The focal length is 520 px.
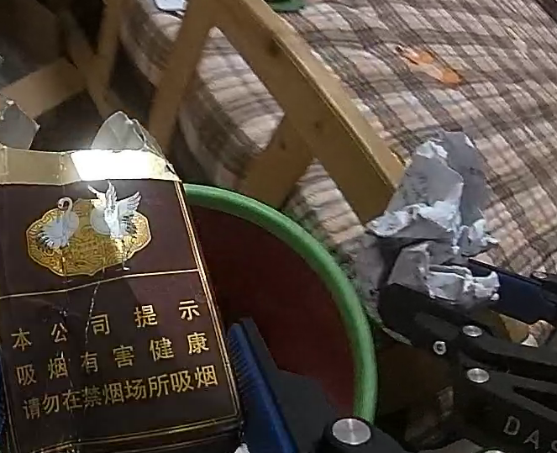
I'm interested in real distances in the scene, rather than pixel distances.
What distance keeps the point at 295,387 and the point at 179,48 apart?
488 millimetres

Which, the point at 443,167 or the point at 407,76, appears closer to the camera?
the point at 443,167

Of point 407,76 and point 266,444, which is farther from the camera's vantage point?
point 407,76

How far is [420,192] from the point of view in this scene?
20.5 centimetres

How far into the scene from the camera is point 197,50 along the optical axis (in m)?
0.498

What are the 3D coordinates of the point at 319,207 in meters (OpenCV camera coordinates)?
(0.036, -0.016, 0.449)

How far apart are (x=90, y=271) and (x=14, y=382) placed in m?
0.028

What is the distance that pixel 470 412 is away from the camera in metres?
0.138

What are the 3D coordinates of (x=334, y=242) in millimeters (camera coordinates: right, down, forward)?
(48, 13, 435)

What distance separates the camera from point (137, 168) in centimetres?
11.5

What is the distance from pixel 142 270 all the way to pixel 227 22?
0.373 m

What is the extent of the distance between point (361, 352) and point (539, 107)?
723 millimetres

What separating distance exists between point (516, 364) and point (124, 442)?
12.1cm

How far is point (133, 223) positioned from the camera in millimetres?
110

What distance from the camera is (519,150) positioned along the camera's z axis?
0.704 meters

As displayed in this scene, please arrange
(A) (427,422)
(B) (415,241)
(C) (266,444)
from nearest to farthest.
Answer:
(C) (266,444), (B) (415,241), (A) (427,422)

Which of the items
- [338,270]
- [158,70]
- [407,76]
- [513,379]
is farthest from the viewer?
[407,76]

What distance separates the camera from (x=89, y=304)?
101 mm

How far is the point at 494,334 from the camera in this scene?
0.165 metres

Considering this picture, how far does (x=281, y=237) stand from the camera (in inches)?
13.80

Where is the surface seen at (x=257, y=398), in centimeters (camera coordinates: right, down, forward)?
(-0.3, 3.3, 9.6)

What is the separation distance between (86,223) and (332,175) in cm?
29.7

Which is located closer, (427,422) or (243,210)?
(243,210)
